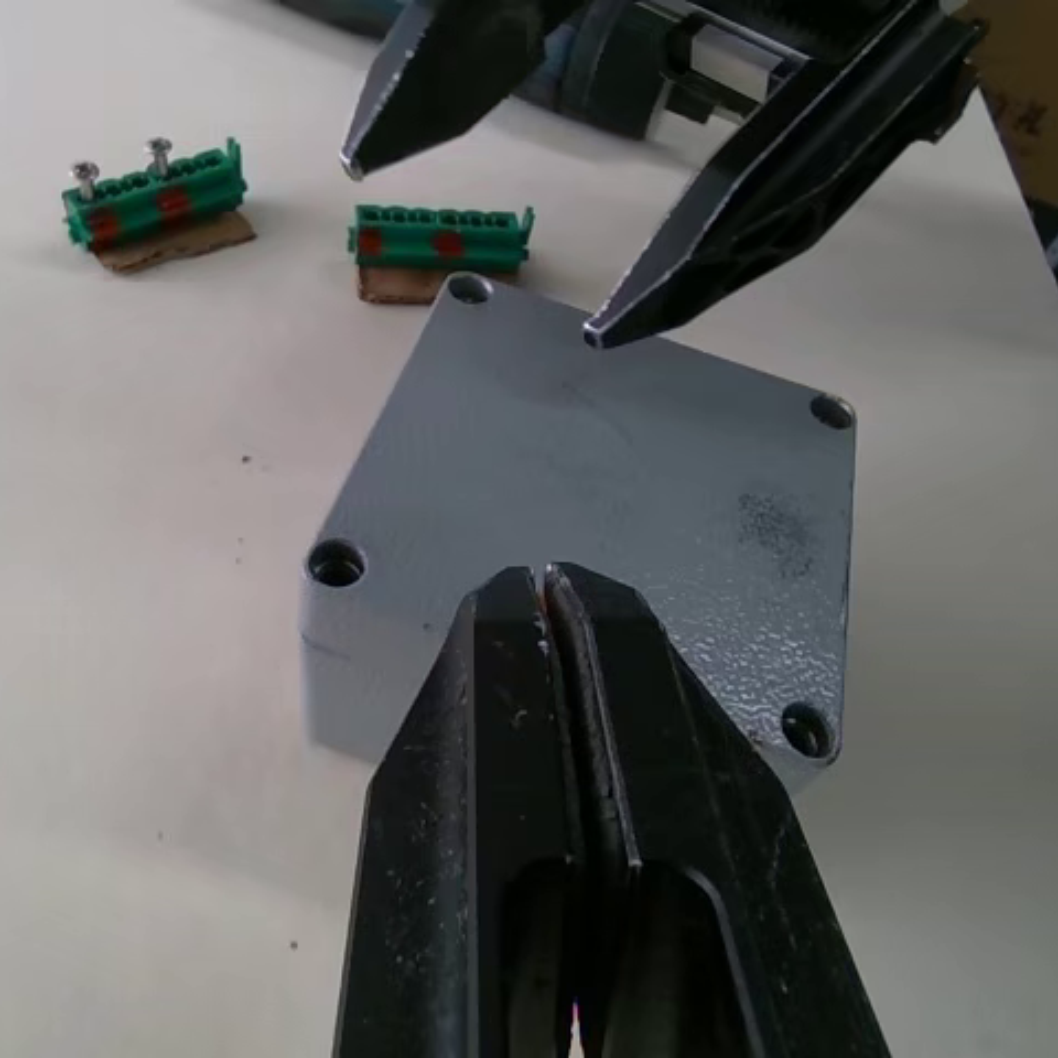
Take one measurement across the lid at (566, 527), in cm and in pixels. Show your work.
Actual size: about 8.2 cm
Endpoints: (329, 514), (848, 544)
Size in the image = sqrt((848 - 329)^2 + (544 - 514)^2) = 520 px
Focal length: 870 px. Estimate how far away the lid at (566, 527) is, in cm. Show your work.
Distance from the camera = focal length * actual size / size in the image = 870 * 8.2 / 520 = 13.7 cm
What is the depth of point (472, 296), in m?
0.16
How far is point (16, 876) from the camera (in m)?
0.14
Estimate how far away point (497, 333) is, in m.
0.15
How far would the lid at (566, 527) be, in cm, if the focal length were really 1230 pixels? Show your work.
Distance from the camera = focal length * actual size / size in the image = 1230 * 8.2 / 520 = 19.4 cm
